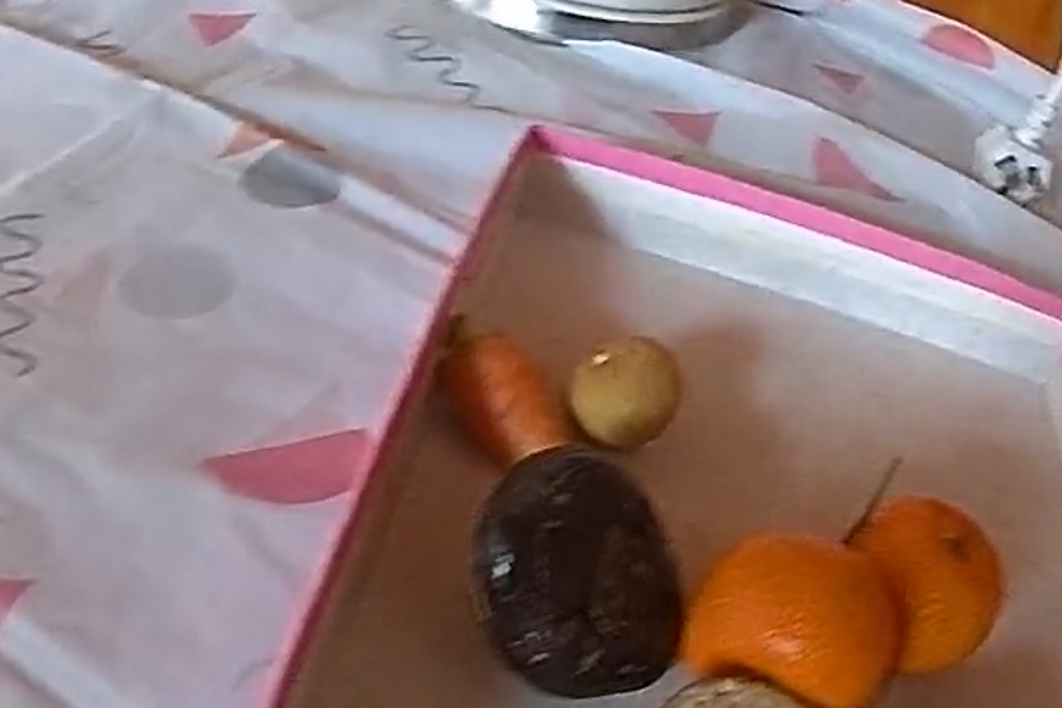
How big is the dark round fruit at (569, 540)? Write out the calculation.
Real span ≈ 4.6 cm
Edge pixels: (554, 451), (595, 694)
Span in pixels = √((595 − 554)² + (694 − 451)²) = 246 px
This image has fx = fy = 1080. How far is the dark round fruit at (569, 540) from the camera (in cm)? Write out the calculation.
Distance = focal length × real span ÷ span in pixels = 1080 × 4.6 ÷ 246 = 20.2 cm
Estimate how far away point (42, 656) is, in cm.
19.4
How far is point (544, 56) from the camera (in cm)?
40.0
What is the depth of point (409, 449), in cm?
23.0
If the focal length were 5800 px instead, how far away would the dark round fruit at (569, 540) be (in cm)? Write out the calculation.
Distance = focal length × real span ÷ span in pixels = 5800 × 4.6 ÷ 246 = 108.5 cm
